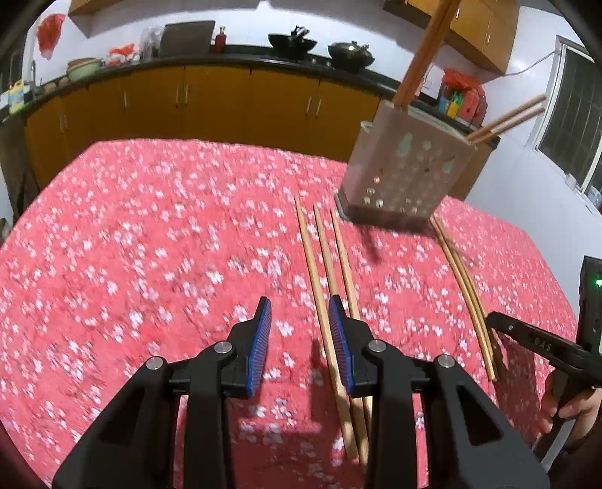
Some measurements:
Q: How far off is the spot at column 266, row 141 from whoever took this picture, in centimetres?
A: The camera is 128.1 centimetres from the spot at column 266, row 141.
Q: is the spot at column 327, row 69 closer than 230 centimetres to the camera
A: Yep.
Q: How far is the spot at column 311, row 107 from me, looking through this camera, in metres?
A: Roughly 1.148 metres.
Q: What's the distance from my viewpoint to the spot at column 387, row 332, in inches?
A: Close to 6.8 inches.
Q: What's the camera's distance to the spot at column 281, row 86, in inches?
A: Maybe 41.1 inches.
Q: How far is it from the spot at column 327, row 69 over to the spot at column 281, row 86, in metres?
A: approx 0.285 metres
